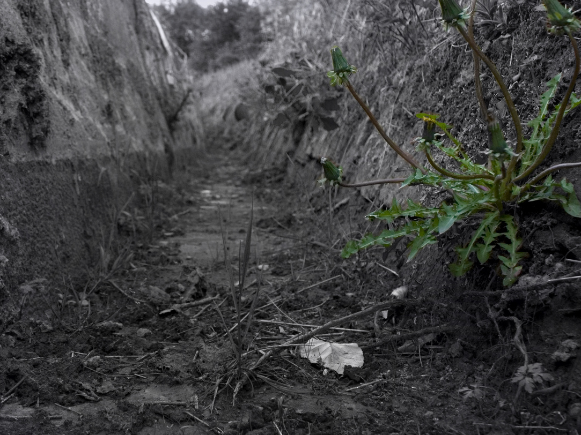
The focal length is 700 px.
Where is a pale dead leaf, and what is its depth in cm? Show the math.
Position in the image: (332, 354)
Edge pixels: (299, 349), (362, 359)
Size in the image = √((362 − 299)² + (359 − 349)²) = 64 px
Actual size ≈ 5.0 cm
Distance from the camera = focal length × actual size ÷ size in the image = 700 × 5.0 ÷ 64 = 54.7 cm
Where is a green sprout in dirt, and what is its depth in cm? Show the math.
Position in the image: (499, 165)
Edge pixels: (410, 259), (574, 17)
Size in the image = √((574 − 410)² + (259 − 17)²) = 292 px
Actual size ≈ 21.1 cm
Distance from the camera = focal length × actual size ÷ size in the image = 700 × 21.1 ÷ 292 = 50.6 cm
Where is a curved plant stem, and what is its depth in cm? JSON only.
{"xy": [473, 54], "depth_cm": 52.5}
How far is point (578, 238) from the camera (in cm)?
46.0
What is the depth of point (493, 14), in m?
0.649
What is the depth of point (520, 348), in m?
0.447
